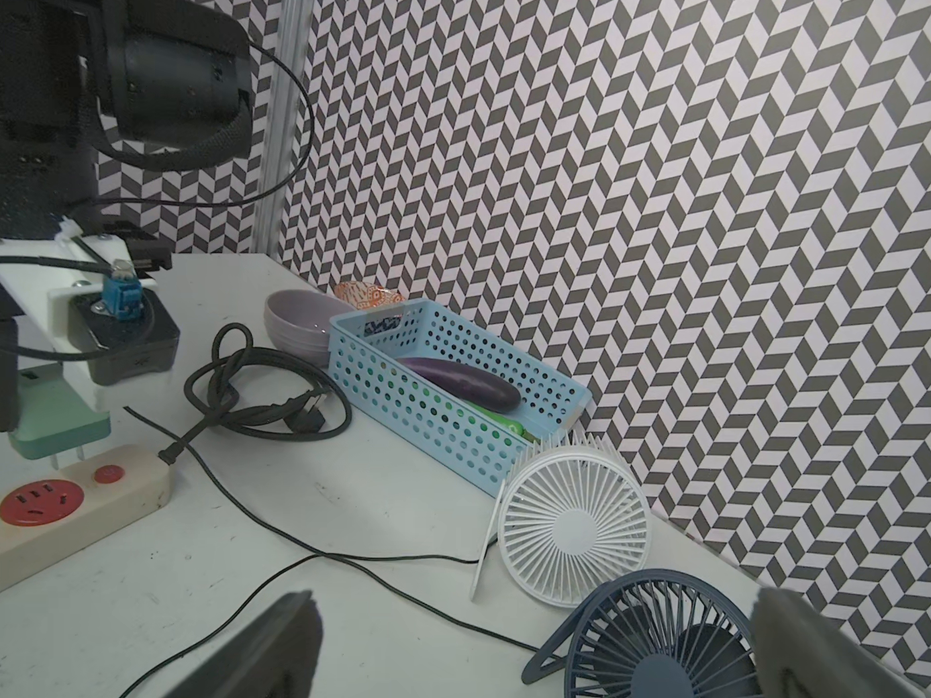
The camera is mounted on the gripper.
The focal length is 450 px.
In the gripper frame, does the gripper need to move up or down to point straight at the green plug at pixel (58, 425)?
Down.
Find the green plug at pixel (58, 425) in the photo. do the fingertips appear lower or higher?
Lower.
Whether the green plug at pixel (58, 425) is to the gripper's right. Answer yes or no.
No.
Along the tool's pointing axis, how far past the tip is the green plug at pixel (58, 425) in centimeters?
16.5 centimetres.
